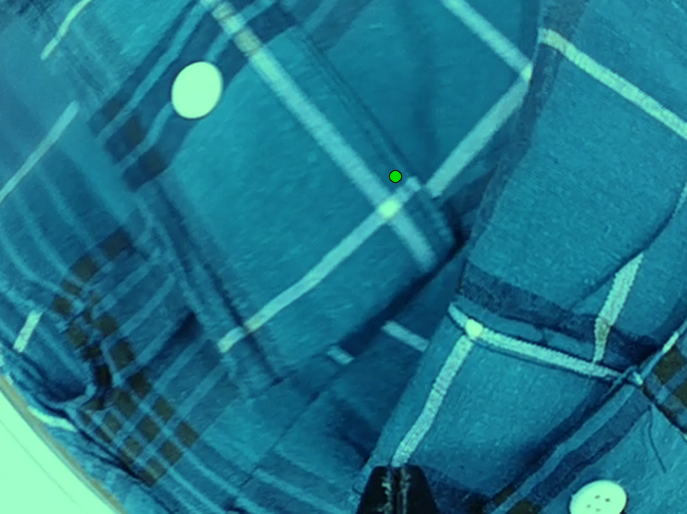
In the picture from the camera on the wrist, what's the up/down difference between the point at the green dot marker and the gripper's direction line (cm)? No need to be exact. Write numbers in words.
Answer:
Six centimetres up.
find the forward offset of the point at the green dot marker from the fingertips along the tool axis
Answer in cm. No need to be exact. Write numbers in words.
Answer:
Three centimetres.
